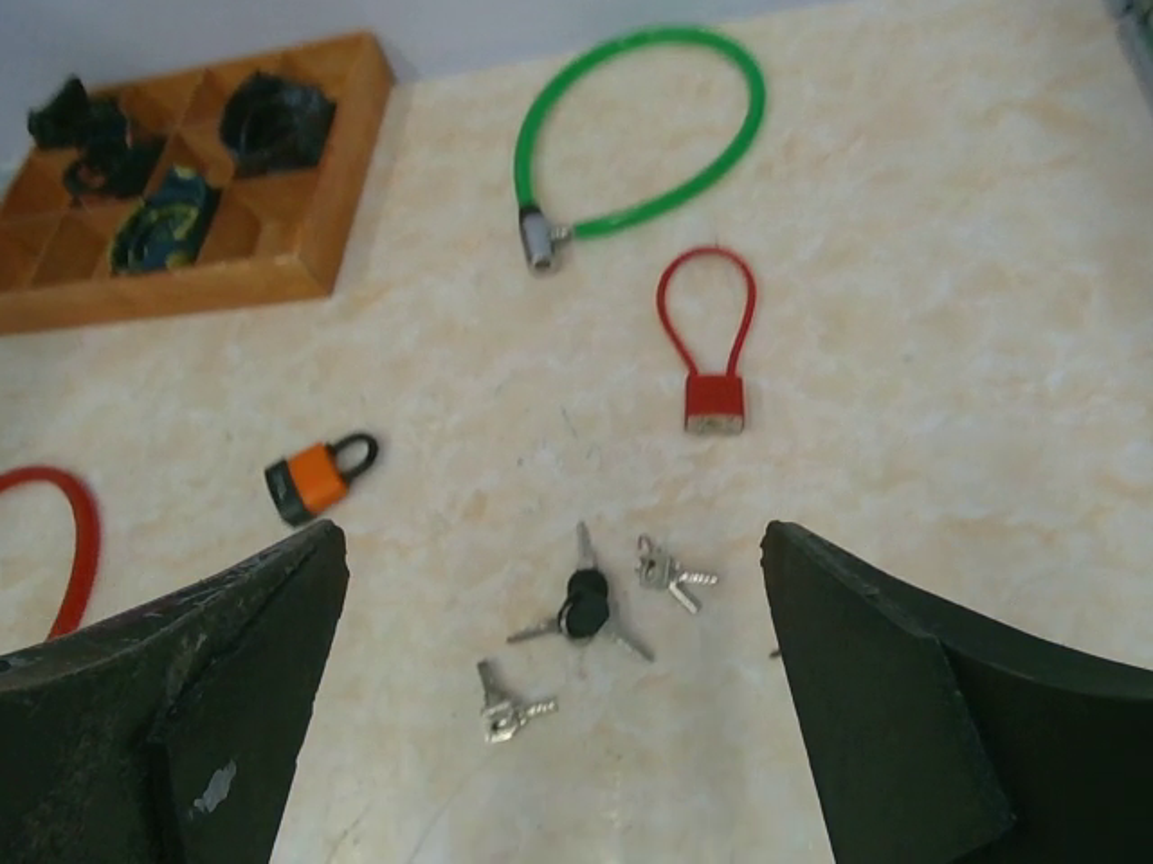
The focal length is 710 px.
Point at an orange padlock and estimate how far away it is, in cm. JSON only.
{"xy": [307, 481], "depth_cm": 44.4}
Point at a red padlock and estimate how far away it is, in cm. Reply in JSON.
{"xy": [714, 396], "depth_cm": 40.5}
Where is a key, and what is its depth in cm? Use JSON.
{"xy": [507, 715], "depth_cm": 36.6}
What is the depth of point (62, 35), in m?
0.65
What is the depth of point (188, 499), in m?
0.49
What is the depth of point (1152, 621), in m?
0.32
